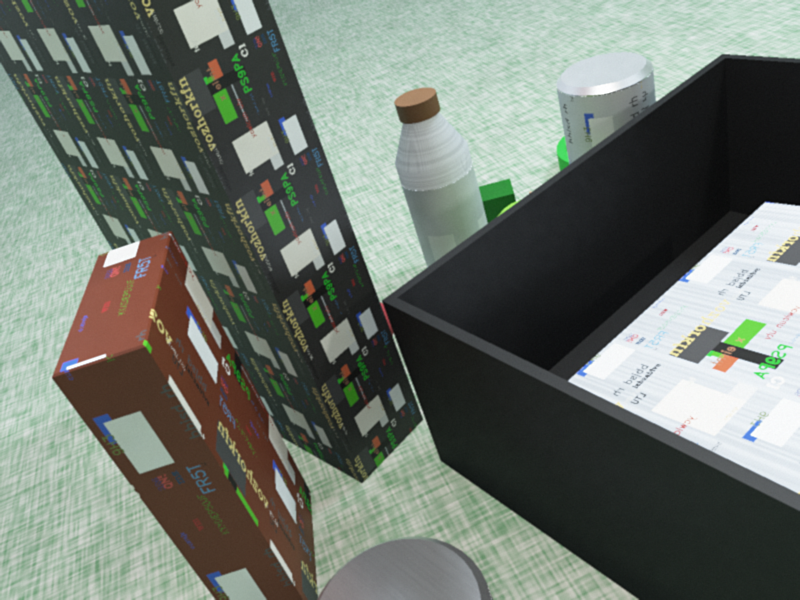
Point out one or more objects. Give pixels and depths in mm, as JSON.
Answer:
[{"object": "bottle", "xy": [436, 175], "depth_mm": 516}]

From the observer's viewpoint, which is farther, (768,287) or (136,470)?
(768,287)

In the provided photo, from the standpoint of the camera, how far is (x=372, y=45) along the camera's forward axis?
3.839 ft

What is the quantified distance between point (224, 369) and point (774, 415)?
24.5cm

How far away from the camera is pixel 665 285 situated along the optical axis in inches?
19.65

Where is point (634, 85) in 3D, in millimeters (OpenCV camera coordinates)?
(157, -143, 494)

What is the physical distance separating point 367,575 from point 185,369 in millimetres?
131

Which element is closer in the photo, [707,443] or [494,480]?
[707,443]

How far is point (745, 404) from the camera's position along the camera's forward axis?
32.3cm

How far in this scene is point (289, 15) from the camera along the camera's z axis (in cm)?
151.6

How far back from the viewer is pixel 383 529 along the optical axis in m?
0.406

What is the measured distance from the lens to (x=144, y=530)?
0.456 meters

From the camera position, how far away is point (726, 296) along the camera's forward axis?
38.8cm

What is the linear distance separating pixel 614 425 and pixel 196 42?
0.222 m

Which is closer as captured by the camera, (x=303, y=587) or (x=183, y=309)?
(x=183, y=309)

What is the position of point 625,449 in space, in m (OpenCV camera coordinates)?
(0.083, 0.055, 0.272)

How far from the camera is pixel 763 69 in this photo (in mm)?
466

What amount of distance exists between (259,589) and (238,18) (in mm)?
256
